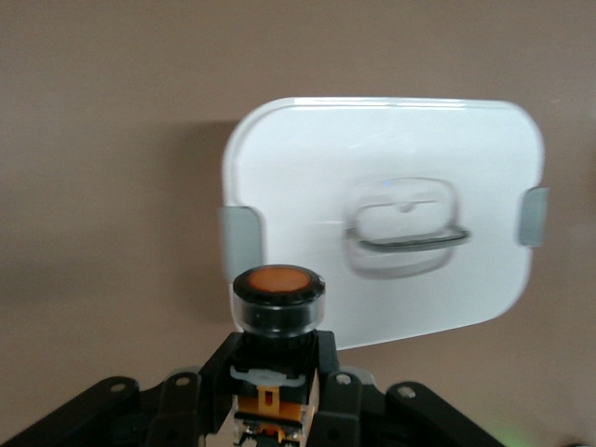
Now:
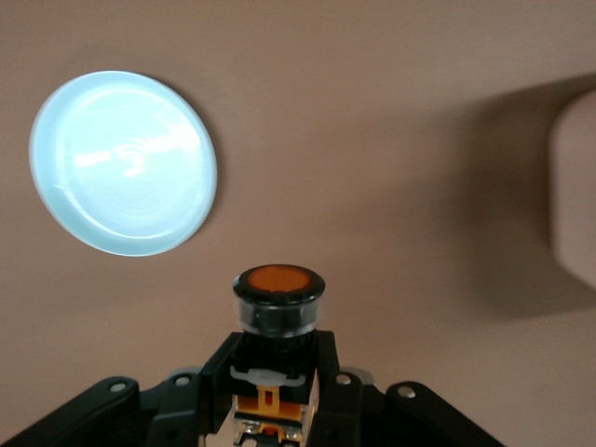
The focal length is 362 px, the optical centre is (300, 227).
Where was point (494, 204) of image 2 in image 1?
[189, 216]
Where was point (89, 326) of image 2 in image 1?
out of view
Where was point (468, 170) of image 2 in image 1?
[165, 183]
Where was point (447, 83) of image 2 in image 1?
[144, 103]
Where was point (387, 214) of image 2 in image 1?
[85, 214]
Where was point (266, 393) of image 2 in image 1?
moved
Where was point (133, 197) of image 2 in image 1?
out of view
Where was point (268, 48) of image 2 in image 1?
out of view
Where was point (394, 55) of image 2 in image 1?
[93, 68]
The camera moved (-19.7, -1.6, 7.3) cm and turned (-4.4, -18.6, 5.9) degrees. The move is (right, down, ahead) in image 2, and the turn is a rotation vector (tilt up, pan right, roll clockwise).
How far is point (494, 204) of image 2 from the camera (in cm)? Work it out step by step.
Match in image 1: (189, 216)
Lens distortion: small
Without the rotation = (189, 216) rotated by (4.4, 18.6, -5.9) degrees = (308, 194)
Parallax in x = 308 - 494 = -186 px
Pixels from centre = 308 - 300 = 8 px
Depth = (focal length * move right - pixels from centre * move ahead) / parallax = (362 * (-19.7) - 8 * 7.3) / (-186) = (-7131.4 - 58.4) / (-186) = -7189.8 / (-186) = 38.7 cm
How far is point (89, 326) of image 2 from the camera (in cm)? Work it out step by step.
Match in image 1: out of view, so can't triangulate
Estimated depth: about 42.7 cm
